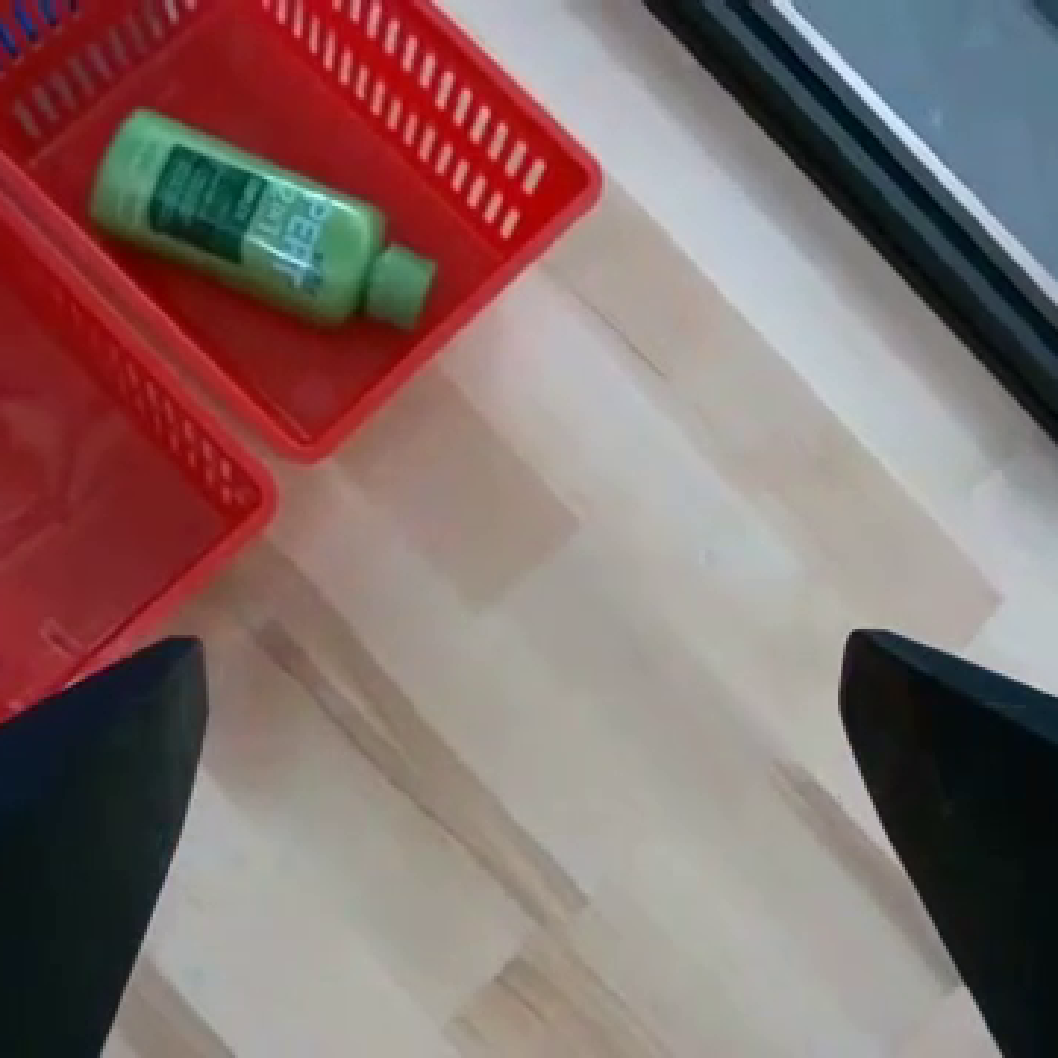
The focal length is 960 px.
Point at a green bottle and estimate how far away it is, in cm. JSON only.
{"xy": [204, 204], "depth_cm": 26.5}
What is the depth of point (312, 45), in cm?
29.4
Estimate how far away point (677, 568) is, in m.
0.296
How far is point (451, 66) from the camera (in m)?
0.258
